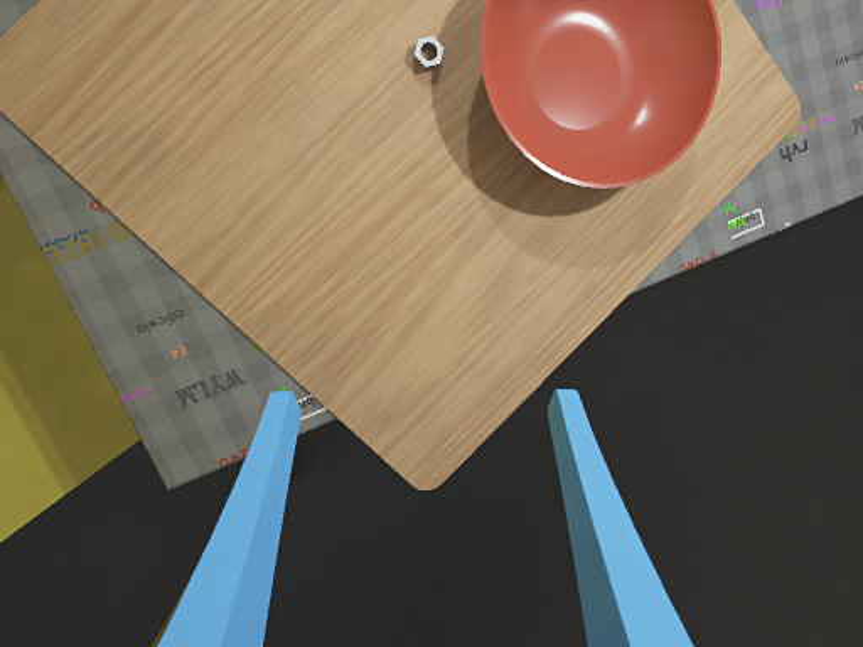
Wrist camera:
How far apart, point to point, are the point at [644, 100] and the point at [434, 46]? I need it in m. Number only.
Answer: 0.171
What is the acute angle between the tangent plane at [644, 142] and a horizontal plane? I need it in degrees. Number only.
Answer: 42
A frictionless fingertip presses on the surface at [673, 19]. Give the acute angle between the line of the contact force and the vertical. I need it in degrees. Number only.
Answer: 49
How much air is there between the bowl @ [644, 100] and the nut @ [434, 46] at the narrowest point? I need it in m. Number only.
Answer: 0.032
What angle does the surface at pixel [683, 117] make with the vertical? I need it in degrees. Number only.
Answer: 33
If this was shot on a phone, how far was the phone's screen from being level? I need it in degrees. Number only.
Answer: 11
